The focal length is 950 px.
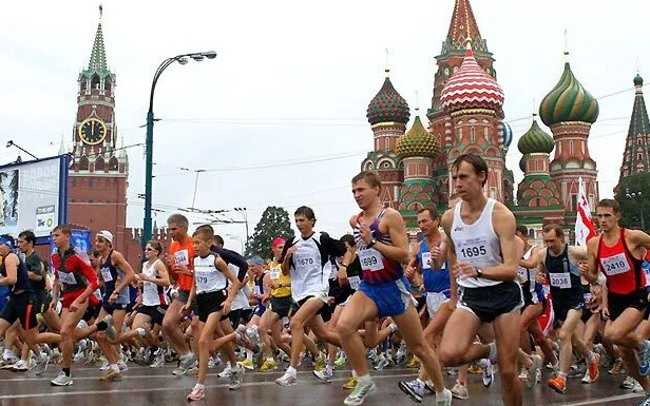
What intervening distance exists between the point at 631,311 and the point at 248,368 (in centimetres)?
811

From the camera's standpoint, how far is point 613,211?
912 centimetres

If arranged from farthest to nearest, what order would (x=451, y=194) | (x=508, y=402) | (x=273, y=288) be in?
(x=451, y=194) → (x=273, y=288) → (x=508, y=402)

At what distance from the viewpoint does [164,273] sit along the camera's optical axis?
1391 cm

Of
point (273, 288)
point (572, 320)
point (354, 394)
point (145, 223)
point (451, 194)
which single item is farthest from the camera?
point (451, 194)

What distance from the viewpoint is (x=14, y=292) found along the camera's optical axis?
12437 millimetres

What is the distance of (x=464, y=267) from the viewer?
20.5 feet

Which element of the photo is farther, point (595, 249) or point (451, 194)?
point (451, 194)

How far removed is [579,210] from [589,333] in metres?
11.4

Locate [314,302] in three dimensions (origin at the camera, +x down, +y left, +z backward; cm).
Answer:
(116, 12, -1114)

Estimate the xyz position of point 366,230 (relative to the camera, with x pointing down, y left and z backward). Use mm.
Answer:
(223, -339, -7724)

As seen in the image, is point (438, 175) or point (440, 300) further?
point (438, 175)

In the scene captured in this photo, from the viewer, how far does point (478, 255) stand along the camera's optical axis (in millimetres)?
6489

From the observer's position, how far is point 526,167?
77.1 metres

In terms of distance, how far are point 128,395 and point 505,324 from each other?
5237 mm

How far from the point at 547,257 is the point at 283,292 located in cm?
435

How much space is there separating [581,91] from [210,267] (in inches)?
2788

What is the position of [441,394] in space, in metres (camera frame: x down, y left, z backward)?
(1.52, -0.92, -7.52)

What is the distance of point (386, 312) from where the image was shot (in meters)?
8.14

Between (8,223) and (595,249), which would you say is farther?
(8,223)

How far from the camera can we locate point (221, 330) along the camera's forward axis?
12.2 m

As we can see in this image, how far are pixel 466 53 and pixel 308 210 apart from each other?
66.0 meters

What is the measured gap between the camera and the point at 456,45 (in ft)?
257
